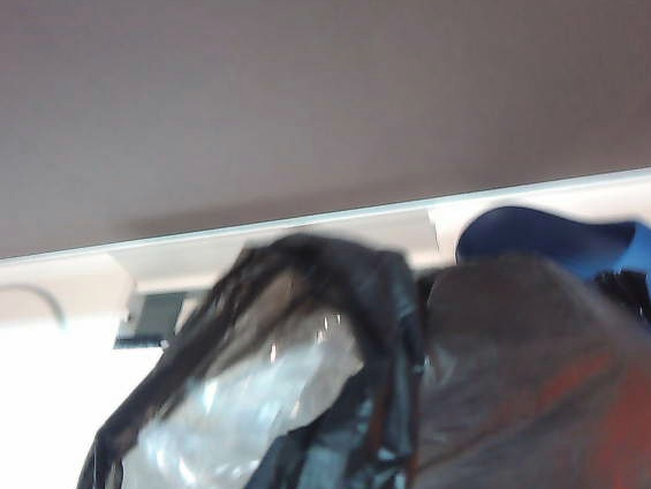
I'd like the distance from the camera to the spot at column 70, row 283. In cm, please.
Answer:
About 70.3 centimeters
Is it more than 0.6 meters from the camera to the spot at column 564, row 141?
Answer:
No
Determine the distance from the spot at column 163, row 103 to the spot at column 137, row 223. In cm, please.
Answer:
About 20.5 centimeters
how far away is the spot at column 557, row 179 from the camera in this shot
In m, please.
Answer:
About 0.461 meters
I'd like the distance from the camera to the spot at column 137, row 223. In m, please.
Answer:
About 0.601 meters
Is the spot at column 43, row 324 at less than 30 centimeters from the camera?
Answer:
No
